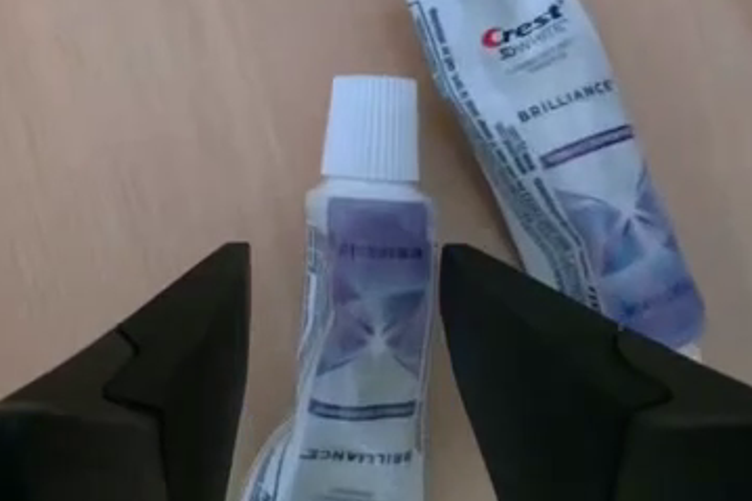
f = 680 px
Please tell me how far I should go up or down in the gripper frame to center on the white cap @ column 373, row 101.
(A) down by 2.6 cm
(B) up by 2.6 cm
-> B
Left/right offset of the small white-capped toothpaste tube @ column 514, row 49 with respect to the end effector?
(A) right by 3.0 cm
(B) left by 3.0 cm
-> A
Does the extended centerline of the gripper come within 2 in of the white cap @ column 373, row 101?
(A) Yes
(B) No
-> A
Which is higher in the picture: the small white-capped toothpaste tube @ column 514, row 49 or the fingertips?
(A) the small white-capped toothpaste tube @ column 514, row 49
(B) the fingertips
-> A
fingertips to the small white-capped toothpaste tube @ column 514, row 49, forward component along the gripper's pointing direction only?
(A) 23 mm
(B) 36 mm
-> A
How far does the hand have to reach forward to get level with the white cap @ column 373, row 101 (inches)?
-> 0.6 in
